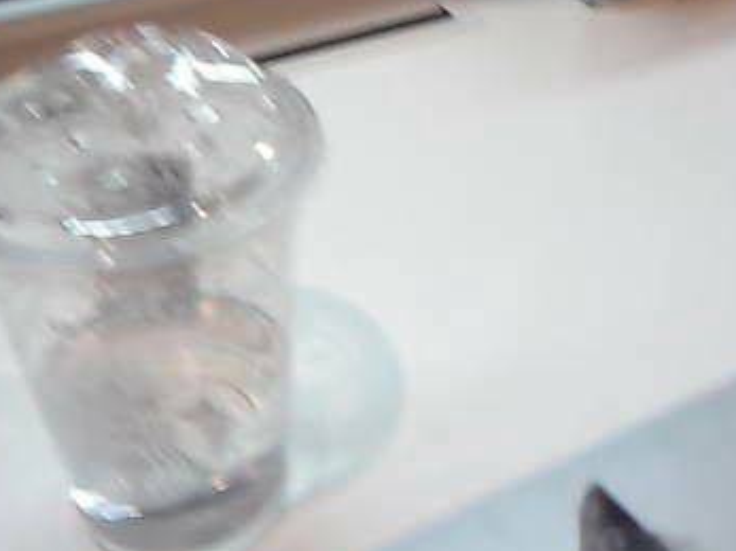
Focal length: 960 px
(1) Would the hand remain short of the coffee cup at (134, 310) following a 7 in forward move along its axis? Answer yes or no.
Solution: No
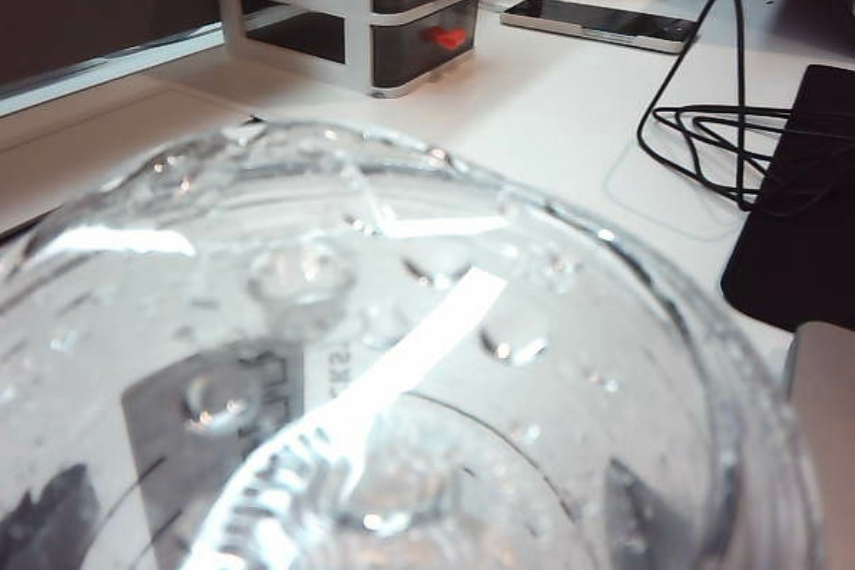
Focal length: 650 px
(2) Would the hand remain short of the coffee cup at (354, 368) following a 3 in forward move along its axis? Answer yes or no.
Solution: Yes
